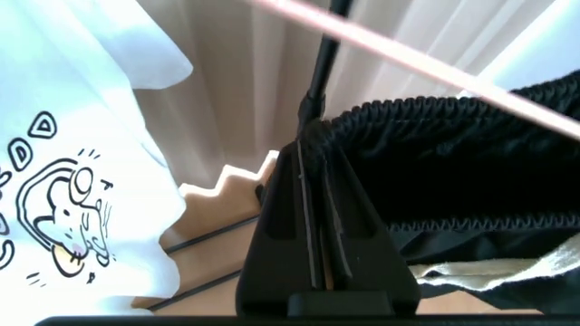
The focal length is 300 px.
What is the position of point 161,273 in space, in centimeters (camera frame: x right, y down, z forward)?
(-27.4, 24.4, 62.8)

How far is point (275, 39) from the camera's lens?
0.65 meters

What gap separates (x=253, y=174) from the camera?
1.18m

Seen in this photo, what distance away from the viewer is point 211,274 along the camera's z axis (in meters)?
1.03

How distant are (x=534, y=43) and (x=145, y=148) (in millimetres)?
1297

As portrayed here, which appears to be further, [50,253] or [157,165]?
[157,165]

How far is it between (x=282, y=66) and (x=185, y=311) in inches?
33.33

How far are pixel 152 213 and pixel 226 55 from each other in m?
0.38

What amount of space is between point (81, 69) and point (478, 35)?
112.3 centimetres

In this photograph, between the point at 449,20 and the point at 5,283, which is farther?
the point at 449,20

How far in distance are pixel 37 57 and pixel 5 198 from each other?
0.15 m

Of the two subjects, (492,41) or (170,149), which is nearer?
(170,149)

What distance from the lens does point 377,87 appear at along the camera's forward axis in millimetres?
1009

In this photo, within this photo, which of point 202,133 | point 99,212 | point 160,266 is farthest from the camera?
point 202,133

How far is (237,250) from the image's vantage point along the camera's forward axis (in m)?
1.08

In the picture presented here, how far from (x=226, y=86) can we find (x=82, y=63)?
1.262 feet

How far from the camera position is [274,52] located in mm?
686

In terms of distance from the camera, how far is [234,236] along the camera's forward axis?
1102 mm

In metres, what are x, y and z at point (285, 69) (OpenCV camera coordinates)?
(-0.006, -0.247, 0.786)

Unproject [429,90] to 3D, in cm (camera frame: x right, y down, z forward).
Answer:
(57.0, -28.6, 117.5)

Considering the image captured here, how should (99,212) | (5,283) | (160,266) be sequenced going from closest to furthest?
1. (5,283)
2. (99,212)
3. (160,266)

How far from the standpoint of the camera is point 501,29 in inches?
38.65

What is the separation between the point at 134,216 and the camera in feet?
1.91
